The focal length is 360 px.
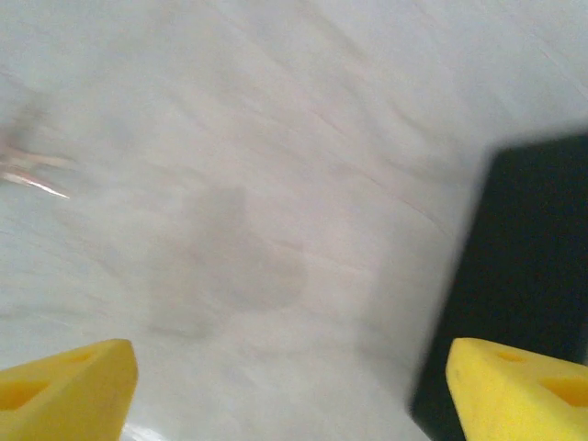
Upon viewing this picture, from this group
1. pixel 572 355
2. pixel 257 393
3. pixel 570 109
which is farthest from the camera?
pixel 570 109

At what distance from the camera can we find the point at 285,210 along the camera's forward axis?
0.626 feet

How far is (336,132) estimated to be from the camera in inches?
7.67

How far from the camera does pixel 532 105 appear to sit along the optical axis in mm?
218

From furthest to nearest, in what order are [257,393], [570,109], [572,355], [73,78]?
[570,109], [257,393], [73,78], [572,355]

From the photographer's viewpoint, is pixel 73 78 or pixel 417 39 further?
pixel 417 39

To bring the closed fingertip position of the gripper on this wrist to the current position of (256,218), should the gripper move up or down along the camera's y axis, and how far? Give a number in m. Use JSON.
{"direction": "up", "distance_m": 0.037}

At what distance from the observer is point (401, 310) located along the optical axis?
0.206m

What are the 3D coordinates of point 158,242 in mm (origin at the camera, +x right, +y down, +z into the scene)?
(-65, 10, 179)

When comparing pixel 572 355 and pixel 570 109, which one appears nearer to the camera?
pixel 572 355

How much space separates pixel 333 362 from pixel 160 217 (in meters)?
0.121

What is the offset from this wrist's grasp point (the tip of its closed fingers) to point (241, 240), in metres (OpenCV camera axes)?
(-0.025, -0.026, 0.094)

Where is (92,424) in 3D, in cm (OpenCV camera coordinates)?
(-4.1, 4.2, 7.4)

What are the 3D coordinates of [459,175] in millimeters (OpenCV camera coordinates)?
(100, -27, 210)

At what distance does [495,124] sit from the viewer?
0.214 m

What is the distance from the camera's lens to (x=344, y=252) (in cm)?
19.8

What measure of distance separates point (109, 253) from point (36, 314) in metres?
0.044

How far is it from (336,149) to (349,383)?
0.130 meters

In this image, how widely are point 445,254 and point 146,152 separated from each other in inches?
6.80

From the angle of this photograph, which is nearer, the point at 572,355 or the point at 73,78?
the point at 572,355

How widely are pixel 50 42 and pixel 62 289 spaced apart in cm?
11.7

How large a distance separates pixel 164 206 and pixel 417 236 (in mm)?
139

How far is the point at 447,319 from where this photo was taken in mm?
198

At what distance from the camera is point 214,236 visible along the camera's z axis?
184 mm

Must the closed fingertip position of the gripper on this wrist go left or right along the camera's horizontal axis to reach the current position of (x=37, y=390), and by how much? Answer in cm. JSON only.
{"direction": "left", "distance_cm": 5.0}

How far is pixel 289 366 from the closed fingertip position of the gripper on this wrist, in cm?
11.0

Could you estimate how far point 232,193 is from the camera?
18.5 cm
